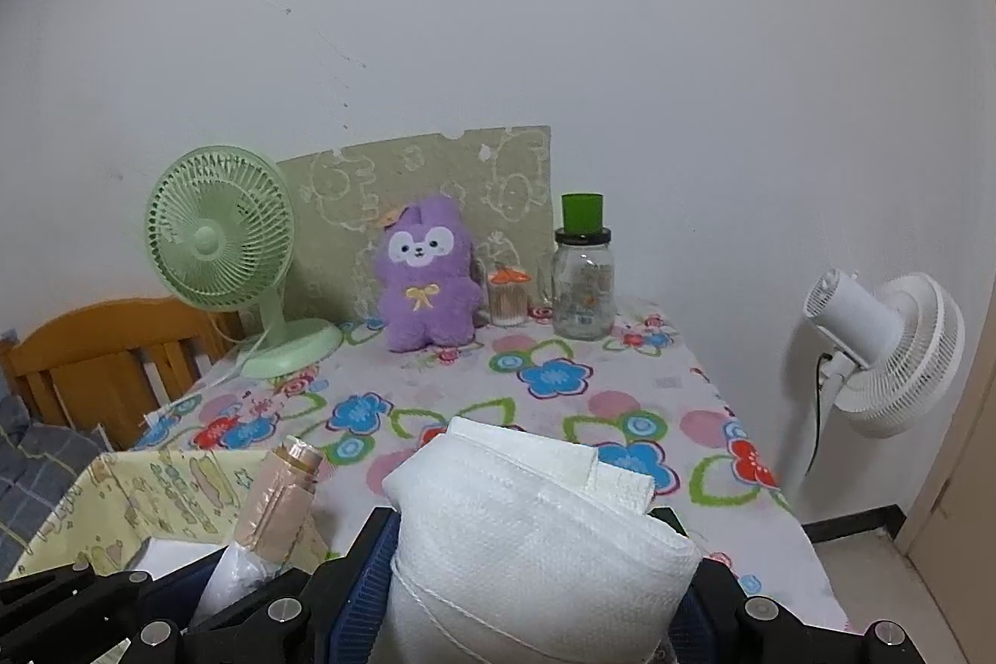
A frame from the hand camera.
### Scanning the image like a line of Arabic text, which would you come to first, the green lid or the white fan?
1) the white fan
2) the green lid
1

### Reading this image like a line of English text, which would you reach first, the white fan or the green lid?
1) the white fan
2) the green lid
2

